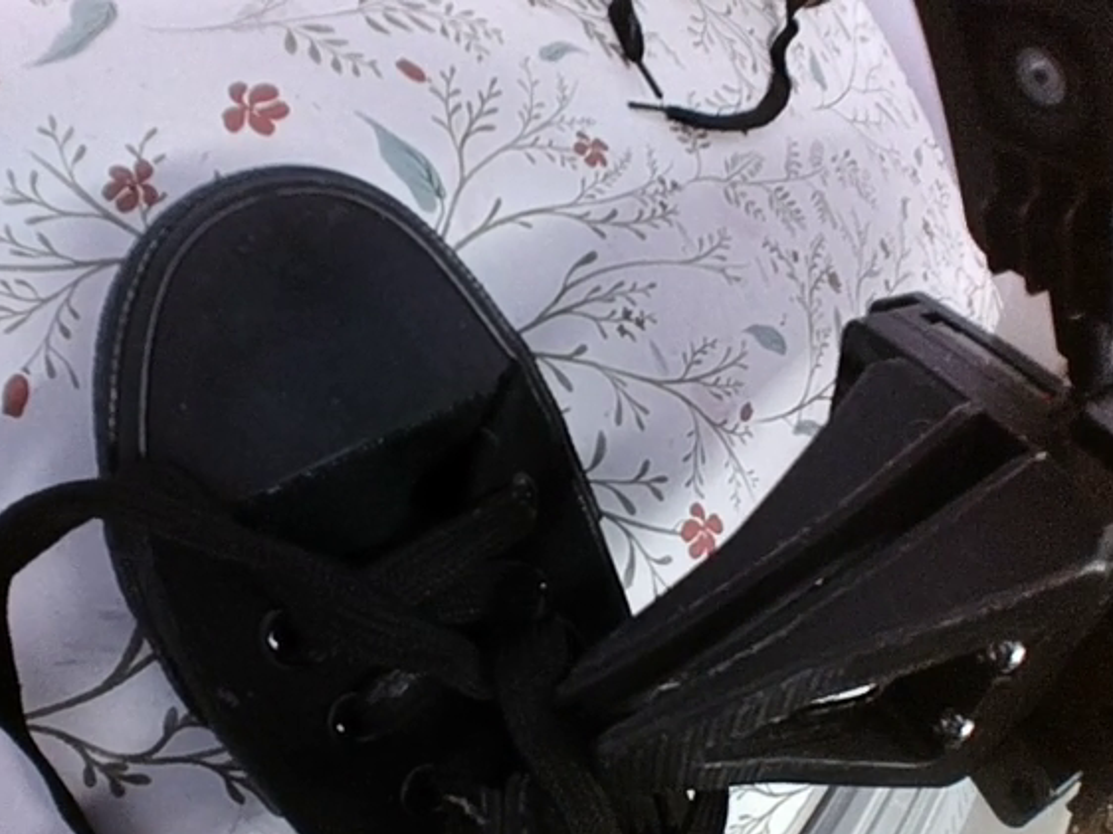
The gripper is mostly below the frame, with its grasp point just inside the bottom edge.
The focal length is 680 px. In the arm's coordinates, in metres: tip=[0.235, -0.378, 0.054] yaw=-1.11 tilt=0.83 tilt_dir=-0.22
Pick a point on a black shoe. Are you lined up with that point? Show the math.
Black shoe: pixel (341, 494)
Spot straight below the gripper: (503, 807)
Error right in the picture ~ -0.023 m
Error up in the picture ~ 0.047 m
Picture right, in the arm's axes = (cos(yaw), sin(yaw)) = (cos(-1.11), sin(-1.11)) = (0.445, -0.896)
Picture up, in the arm's axes = (-sin(yaw), cos(yaw)) = (0.896, 0.445)
Move = error right * picture right + error up * picture up = -0.023 * (0.445, -0.896) + 0.047 * (0.896, 0.445) = (0.032, 0.042) m
Goal = tip + move = (0.235, -0.378) + (0.032, 0.042) = (0.267, -0.336) m
Distance to move = sqrt(0.032**2 + 0.042**2) = 0.053 m
Lined up (within 0.02 m)? 0.053 >= 0.02, so no
